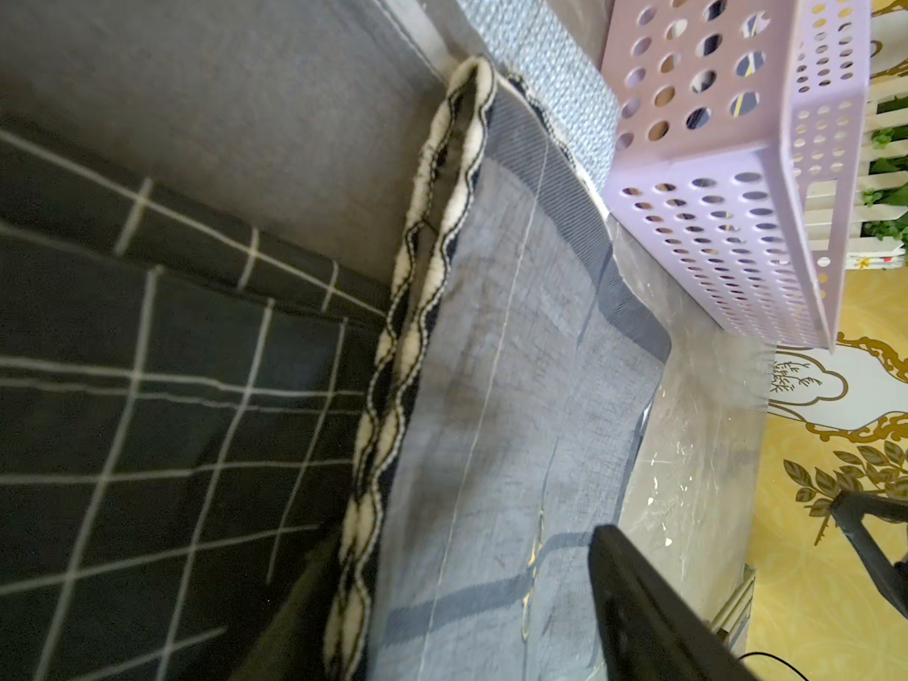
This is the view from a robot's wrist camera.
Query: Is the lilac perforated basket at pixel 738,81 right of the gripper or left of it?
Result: right
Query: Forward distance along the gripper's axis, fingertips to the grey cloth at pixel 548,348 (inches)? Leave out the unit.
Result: 2.3
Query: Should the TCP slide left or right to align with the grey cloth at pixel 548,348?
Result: right
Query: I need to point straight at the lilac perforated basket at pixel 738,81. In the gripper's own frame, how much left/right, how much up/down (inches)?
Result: 3.8 to the right, 4.0 up
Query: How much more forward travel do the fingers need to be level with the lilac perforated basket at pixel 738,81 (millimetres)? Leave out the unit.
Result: 94
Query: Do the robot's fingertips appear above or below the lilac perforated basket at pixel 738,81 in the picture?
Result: below
